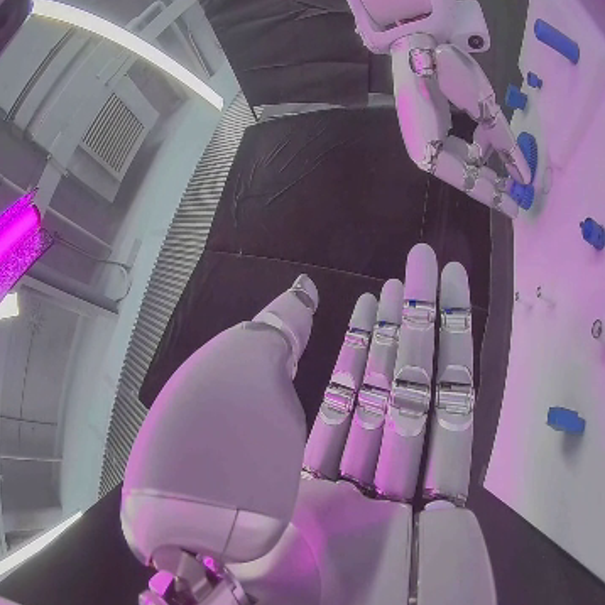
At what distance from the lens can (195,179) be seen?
5.239 feet

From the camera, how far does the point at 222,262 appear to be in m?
1.07

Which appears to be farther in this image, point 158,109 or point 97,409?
point 158,109

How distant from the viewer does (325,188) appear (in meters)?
0.92

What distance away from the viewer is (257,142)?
130.4cm

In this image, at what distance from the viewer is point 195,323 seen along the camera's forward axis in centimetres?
98.6

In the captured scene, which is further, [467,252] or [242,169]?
[242,169]

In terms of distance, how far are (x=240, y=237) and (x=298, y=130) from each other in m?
0.57

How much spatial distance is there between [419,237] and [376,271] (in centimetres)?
16.8

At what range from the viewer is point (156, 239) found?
170.5cm

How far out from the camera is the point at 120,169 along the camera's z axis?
2071 millimetres

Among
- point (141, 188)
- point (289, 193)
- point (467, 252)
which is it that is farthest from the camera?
point (141, 188)

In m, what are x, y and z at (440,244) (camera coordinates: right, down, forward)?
(0.417, -0.153, 0.636)

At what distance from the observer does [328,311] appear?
2.476 feet

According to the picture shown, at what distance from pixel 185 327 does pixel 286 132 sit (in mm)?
987

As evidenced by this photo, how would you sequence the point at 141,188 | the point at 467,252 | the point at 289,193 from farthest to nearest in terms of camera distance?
the point at 141,188
the point at 289,193
the point at 467,252

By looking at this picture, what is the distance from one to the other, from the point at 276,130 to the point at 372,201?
0.80 meters

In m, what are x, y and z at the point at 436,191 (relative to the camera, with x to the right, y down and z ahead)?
(0.447, -0.308, 0.684)

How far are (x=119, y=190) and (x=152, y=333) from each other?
2.00m

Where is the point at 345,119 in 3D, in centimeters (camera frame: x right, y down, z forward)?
(21.0, -71.5, 100.4)

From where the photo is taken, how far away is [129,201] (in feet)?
6.66

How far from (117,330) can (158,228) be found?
766mm

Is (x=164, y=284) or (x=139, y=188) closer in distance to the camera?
(x=164, y=284)
